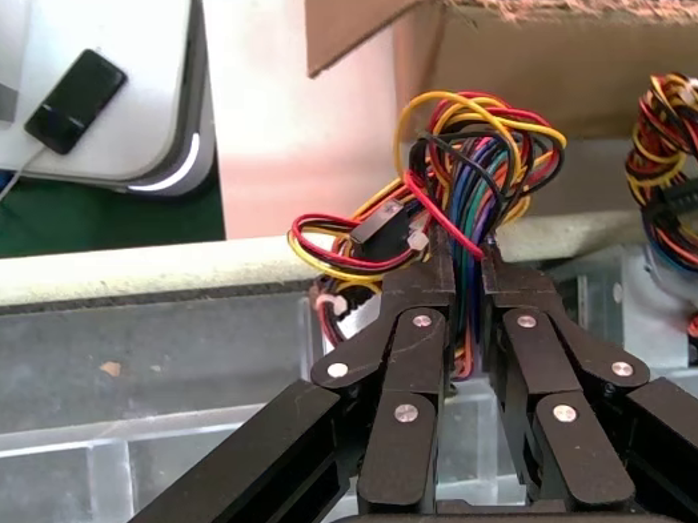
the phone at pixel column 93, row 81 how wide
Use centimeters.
7.9 cm
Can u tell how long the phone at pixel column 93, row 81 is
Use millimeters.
163 mm
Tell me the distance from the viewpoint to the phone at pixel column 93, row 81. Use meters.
0.917 m
